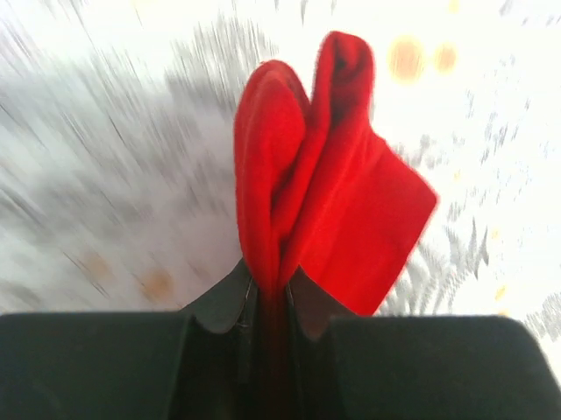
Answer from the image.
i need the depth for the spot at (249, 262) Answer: The spot at (249, 262) sits about 10.6 cm away.
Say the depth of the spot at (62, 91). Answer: It's roughly 17.1 cm from the lens.
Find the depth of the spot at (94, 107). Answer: It's roughly 17.8 cm from the lens.
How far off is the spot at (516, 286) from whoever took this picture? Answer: 39.7 cm.
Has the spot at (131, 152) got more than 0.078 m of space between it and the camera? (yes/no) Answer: Yes
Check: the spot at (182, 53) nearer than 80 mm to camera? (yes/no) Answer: No
